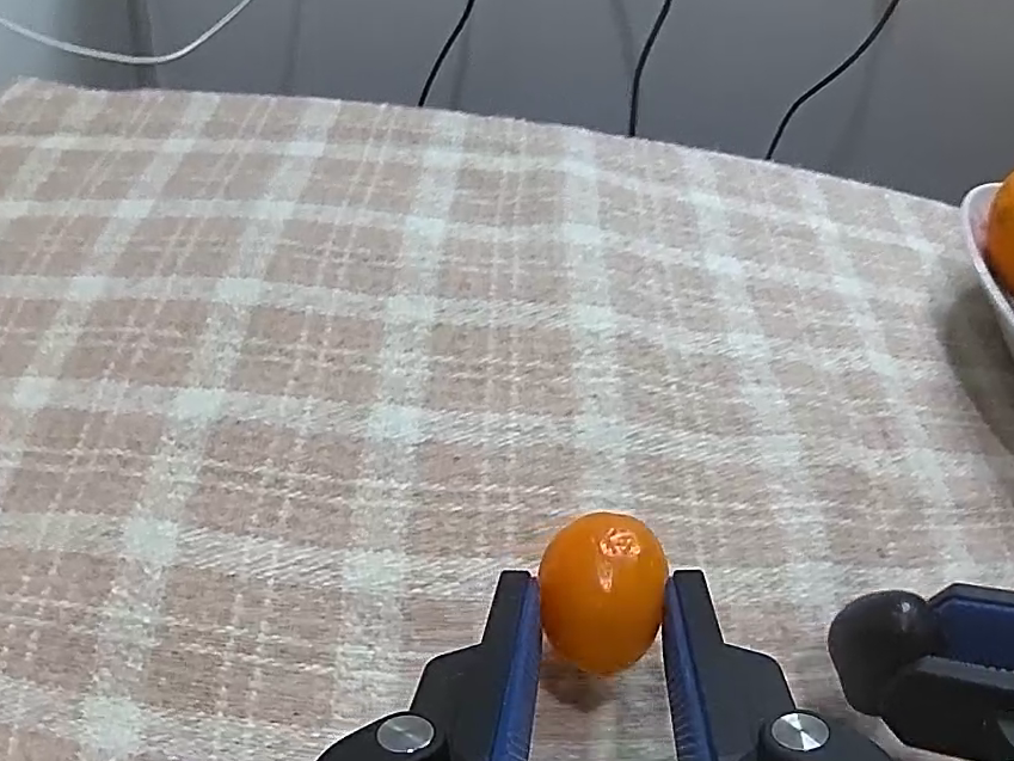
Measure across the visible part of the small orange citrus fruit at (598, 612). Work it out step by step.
Actual size ≈ 2.9 cm
Edge pixels: (591, 677), (609, 512)
Size in pixels = √((609 - 591)² + (677 - 512)²) = 166 px
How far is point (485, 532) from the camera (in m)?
0.151
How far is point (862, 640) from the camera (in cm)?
12.5
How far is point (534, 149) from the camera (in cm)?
25.2
